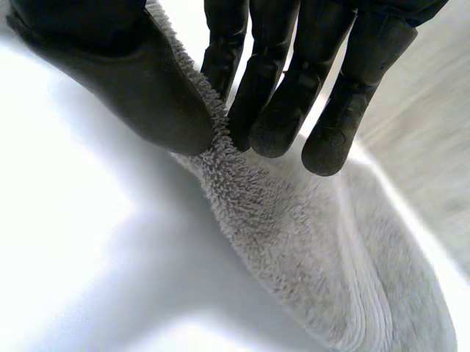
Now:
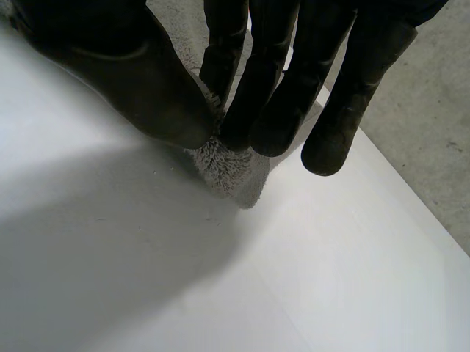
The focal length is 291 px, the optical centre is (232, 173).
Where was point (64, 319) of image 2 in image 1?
out of view
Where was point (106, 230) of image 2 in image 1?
out of view
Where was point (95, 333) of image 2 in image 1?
out of view
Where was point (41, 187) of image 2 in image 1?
out of view
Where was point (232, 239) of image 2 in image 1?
out of view
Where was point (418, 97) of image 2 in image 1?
out of view
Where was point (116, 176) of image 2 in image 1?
out of view
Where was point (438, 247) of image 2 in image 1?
out of view
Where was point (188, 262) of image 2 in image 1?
out of view
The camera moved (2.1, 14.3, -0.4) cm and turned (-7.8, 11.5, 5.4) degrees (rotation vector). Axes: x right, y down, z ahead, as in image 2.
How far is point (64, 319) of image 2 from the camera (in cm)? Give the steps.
Same point in image 1: out of view, so can't triangulate
Estimated depth ~ 10.1 cm
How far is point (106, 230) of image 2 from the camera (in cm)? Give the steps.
Same point in image 1: out of view, so can't triangulate
Estimated depth ~ 13.0 cm
